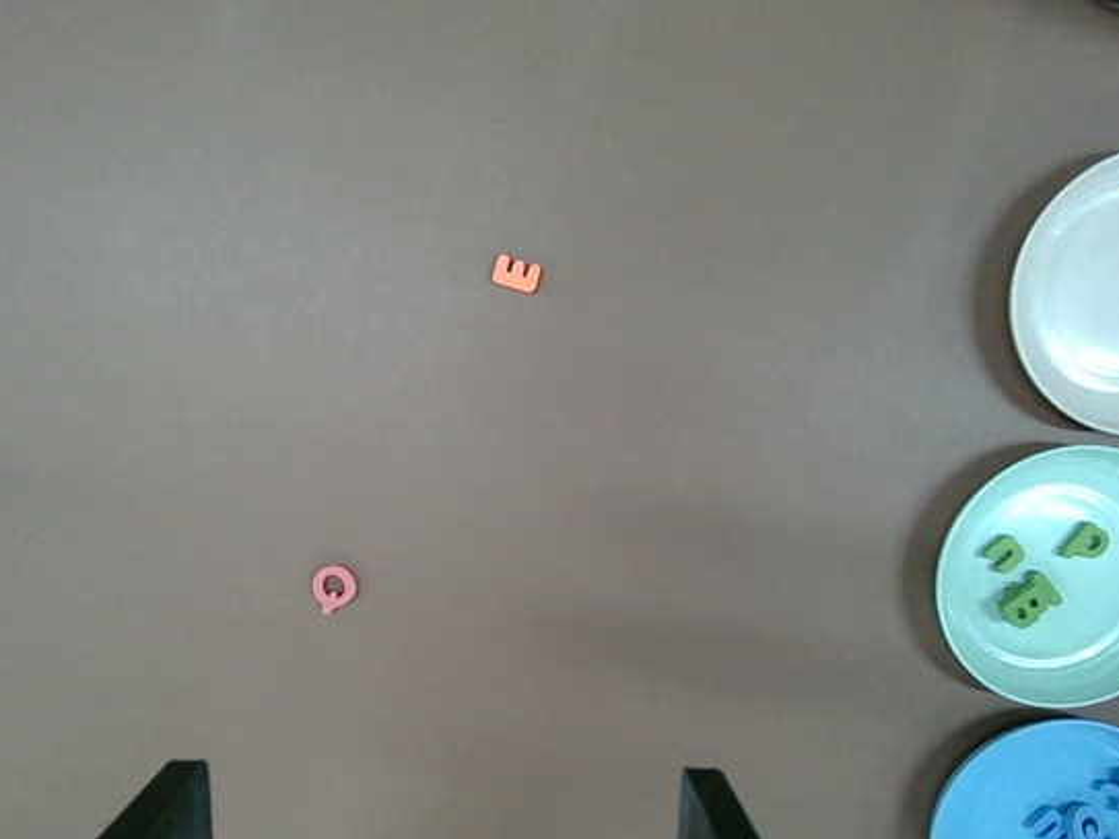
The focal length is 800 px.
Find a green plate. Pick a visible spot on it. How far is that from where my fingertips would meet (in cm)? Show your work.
Where the fingertips would meet: at (446, 805), depth ≈ 16.4 cm
Green plate: at (1070, 654), depth ≈ 61.0 cm
Ahead = object depth - fingertip depth = 61.0 - 16.4 = 44.6 cm
Right of the fingertips ≈ 45.2 cm
Down from the fingertips ≈ 5.4 cm
Straight-line distance = sqrt(ahead^2 + right^2 + down^2) = sqrt(44.6^2 + 45.2^2 + 5.4^2) = 63.7 cm
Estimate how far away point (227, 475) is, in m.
0.61
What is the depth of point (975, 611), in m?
0.60
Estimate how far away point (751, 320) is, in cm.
58.4
